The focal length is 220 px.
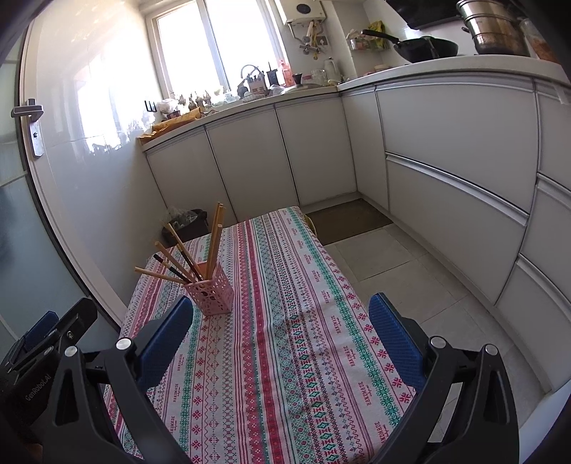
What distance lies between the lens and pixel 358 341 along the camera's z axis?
31.4 cm

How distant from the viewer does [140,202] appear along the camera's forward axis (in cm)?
92.8

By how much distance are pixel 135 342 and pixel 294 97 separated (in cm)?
127.8

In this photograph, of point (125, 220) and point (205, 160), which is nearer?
point (125, 220)

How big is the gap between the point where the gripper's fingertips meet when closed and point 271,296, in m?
0.347

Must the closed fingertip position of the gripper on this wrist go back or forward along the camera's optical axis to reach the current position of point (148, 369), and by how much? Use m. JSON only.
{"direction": "back", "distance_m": 0.069}

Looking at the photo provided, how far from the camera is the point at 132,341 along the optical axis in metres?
0.063

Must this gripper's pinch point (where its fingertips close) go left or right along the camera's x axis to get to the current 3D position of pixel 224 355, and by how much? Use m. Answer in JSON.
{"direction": "left", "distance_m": 0.106}

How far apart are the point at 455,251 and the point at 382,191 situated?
0.544 m

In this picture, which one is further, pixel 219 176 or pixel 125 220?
pixel 219 176

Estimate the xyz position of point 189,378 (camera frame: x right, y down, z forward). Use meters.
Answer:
(-0.167, 0.259, 0.316)

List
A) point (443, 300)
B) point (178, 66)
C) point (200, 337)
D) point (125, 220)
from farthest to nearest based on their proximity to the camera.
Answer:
point (178, 66) → point (125, 220) → point (443, 300) → point (200, 337)

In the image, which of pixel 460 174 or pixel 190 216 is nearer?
pixel 460 174

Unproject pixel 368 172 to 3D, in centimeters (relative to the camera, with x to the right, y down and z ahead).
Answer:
(48.7, -35.4, 112.2)

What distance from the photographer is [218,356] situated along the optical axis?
0.353 metres

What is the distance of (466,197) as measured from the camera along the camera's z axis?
0.487 meters

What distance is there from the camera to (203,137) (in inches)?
42.32

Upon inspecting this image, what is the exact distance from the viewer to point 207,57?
131.8cm

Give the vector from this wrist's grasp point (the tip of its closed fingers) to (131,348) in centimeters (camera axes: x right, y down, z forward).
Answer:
(-5.6, 0.5, -6.9)

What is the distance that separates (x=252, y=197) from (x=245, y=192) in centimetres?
5.5

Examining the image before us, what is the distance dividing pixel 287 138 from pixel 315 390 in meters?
1.183

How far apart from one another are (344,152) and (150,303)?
49.39 inches

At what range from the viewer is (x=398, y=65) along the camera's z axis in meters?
0.990

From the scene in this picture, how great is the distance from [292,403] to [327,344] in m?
0.114

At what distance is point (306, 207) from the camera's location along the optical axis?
1.382 meters

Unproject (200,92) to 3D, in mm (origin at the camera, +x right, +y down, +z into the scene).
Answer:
(-658, -1164, 1418)

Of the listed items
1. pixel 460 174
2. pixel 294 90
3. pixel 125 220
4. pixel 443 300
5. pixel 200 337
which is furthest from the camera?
pixel 294 90
